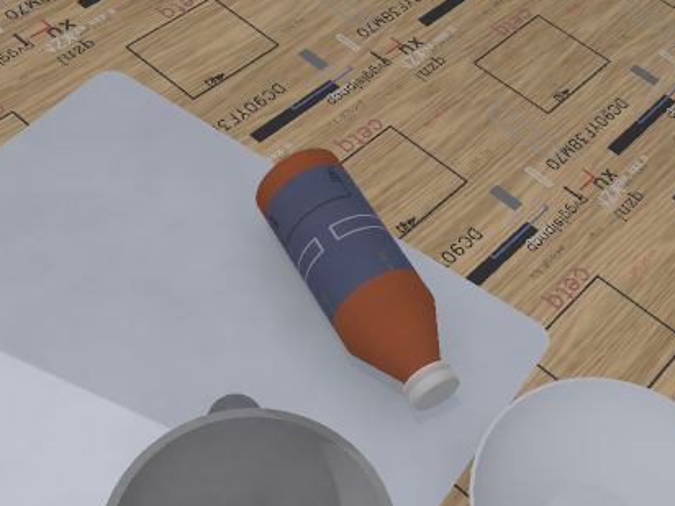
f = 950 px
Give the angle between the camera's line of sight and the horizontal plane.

53 degrees

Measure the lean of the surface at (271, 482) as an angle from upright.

35 degrees

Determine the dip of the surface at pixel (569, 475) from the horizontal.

31 degrees

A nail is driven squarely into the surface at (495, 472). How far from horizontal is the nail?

48 degrees

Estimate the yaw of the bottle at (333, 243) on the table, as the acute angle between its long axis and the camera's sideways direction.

62 degrees

